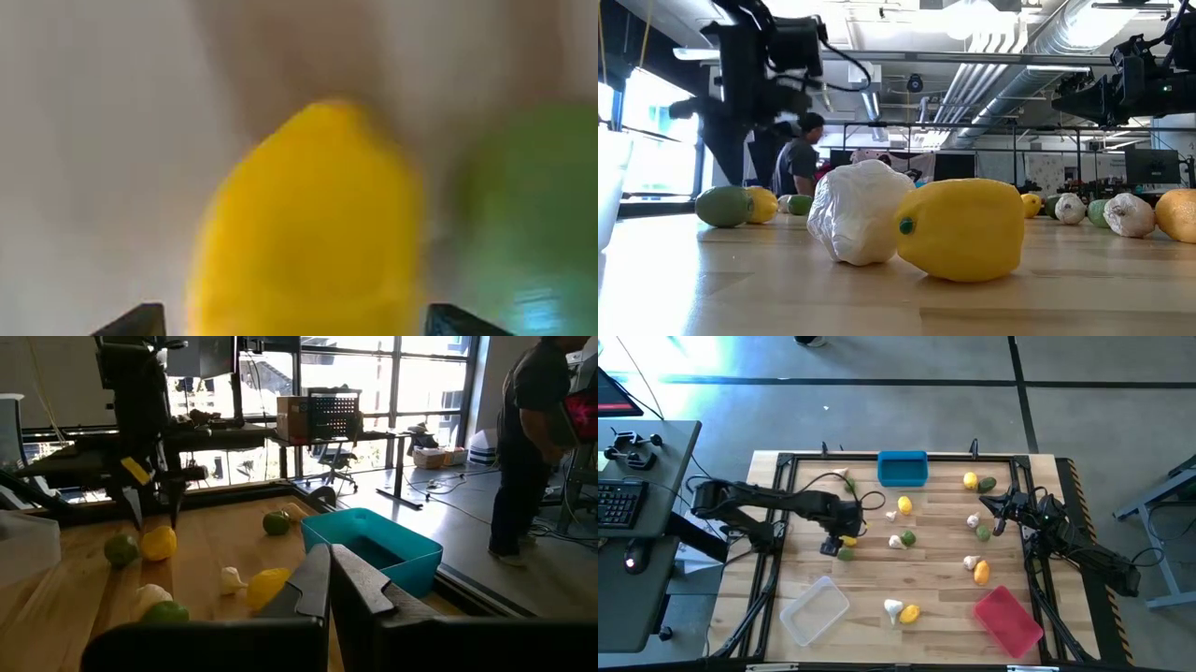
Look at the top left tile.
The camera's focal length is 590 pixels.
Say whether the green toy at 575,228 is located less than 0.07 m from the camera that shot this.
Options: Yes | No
No
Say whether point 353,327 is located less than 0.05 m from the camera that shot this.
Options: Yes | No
No
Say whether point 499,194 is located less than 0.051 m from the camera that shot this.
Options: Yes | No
No
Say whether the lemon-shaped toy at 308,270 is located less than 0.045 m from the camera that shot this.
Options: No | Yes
No
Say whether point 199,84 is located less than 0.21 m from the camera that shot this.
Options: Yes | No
Yes
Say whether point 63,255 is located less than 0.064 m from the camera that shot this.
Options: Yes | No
No
